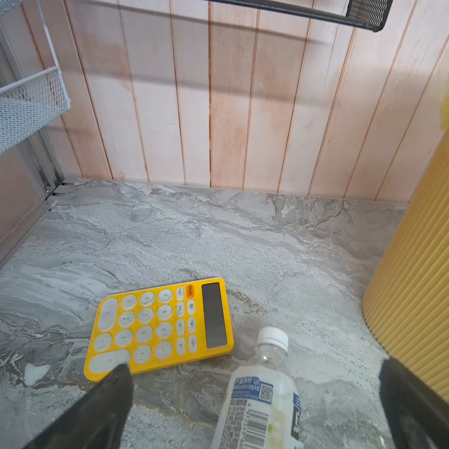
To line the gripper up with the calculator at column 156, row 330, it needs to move 10.2 cm left.
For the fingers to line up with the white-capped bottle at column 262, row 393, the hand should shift 0.4 cm right.
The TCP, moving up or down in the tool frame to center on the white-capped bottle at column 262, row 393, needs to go 9.7 cm down.
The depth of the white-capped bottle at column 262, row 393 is 18.6 cm.
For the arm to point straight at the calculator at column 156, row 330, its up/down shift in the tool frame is 11.3 cm down.
